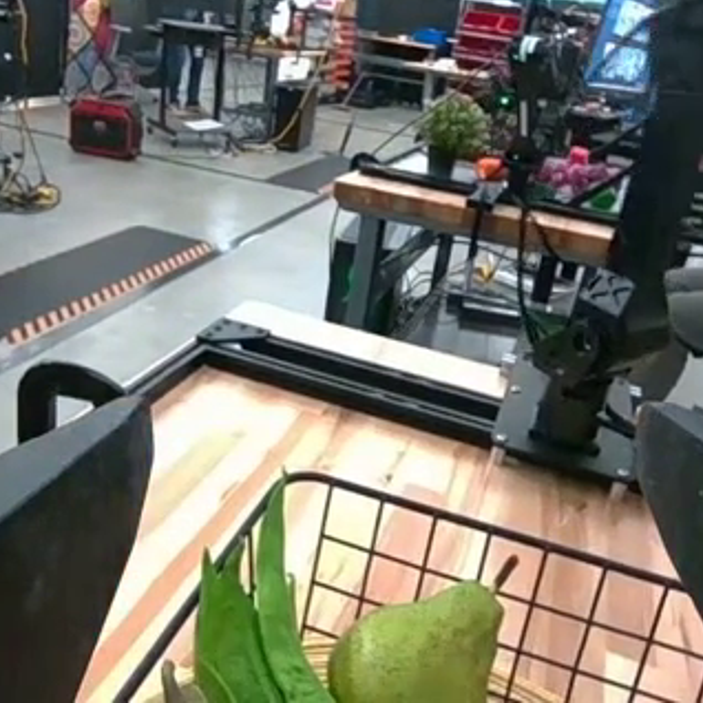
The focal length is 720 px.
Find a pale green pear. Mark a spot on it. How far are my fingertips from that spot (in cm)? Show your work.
Where the fingertips would meet: at (411, 435), depth ≈ 11.0 cm
Pale green pear: at (418, 644), depth ≈ 33.4 cm
Forward = object depth - fingertip depth = 33.4 - 11.0 = 22.4 cm
Right of the fingertips ≈ 2.5 cm
Down from the fingertips ≈ 13.7 cm
Total distance = sqrt(forward^2 + right^2 + down^2) = sqrt(22.4^2 + 2.5^2 + 13.7^2) = 26.4 cm
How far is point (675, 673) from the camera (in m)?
0.45
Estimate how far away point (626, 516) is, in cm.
59.5
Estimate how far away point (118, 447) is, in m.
0.09
